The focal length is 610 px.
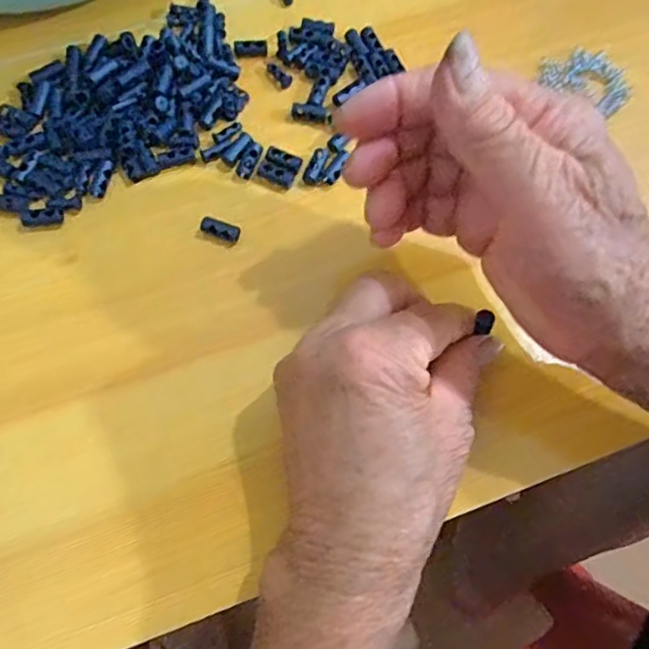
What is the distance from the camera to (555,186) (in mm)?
186

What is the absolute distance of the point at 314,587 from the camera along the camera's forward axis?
8.07 inches

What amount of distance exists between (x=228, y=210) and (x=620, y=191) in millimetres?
175

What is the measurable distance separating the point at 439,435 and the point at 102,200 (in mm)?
196

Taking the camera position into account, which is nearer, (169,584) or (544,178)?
(544,178)

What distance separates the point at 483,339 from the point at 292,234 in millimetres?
102

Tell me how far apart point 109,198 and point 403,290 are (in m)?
0.153

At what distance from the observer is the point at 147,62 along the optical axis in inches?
12.22

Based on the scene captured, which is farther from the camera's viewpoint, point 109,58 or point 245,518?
point 109,58

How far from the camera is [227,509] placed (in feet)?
0.821

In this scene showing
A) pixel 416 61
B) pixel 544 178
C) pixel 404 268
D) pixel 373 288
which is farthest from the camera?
pixel 416 61

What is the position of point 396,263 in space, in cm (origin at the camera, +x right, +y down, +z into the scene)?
(3.5, -2.9, 28.9)

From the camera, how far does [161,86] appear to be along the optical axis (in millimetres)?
307

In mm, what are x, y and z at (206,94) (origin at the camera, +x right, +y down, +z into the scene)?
(-61, -119, 312)

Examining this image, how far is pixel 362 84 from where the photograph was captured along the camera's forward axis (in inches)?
12.45

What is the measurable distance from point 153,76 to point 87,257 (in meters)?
0.101

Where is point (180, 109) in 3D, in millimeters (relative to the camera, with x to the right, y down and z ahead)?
(-74, -109, 307)

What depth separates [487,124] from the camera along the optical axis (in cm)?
19.0

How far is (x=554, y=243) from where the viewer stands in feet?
0.620

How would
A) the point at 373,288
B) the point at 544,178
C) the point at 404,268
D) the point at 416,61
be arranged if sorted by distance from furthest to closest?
the point at 416,61 > the point at 404,268 > the point at 373,288 > the point at 544,178

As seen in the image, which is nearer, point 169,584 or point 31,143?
point 169,584

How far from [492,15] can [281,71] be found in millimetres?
126

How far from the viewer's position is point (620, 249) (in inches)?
7.50
